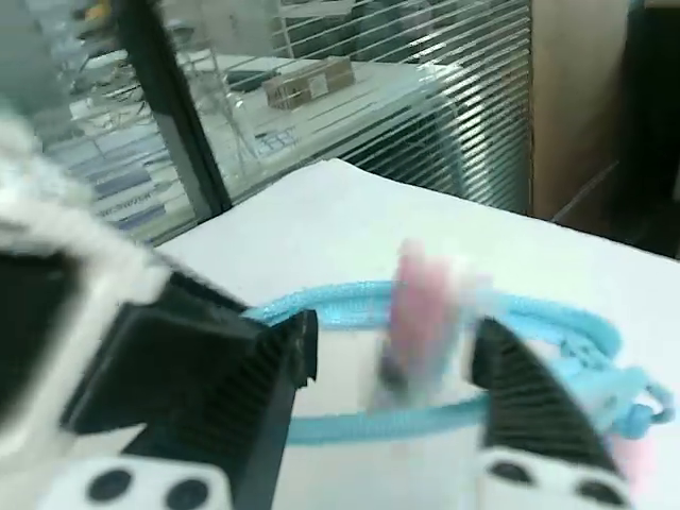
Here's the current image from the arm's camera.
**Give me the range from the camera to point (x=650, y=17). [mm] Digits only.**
1299

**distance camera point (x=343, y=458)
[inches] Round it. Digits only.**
13

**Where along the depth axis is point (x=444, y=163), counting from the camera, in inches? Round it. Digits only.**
40

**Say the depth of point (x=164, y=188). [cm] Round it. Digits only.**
67

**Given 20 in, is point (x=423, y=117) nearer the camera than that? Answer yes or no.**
No.

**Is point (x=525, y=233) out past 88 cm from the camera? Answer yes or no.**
No.

